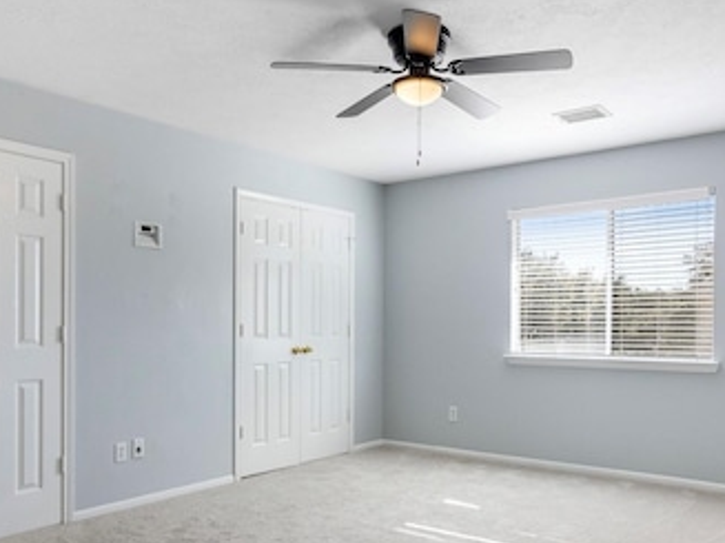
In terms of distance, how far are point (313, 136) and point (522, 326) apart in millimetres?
2370

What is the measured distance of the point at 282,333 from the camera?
18.3 feet

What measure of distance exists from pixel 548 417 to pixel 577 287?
1093mm

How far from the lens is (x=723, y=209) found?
15.6 ft

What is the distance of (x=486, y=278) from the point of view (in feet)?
19.5

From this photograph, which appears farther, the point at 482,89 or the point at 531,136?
the point at 531,136

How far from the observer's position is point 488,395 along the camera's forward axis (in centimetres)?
580

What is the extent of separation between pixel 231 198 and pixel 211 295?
2.49ft

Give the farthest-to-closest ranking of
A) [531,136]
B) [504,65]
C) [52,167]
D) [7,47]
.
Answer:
[531,136] → [52,167] → [7,47] → [504,65]

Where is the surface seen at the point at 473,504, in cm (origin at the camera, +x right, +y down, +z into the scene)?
(74, 155, 435)

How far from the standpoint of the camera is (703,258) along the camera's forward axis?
191 inches

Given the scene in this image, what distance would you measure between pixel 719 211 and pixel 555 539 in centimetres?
266

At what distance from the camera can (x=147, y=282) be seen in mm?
4603

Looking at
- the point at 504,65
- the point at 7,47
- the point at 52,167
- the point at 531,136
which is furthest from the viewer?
the point at 531,136

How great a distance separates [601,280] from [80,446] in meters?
3.94

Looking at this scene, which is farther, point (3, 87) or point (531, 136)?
point (531, 136)

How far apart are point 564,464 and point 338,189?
306 cm

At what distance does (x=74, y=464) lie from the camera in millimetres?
4091

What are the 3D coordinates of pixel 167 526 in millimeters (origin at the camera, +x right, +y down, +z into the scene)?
(-1155, 1517, 3909)

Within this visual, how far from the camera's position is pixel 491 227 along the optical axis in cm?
594

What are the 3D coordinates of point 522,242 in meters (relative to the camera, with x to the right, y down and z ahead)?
(1.37, -0.23, 5.80)

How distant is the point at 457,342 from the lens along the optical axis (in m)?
6.05

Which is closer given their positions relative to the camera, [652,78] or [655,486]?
[652,78]
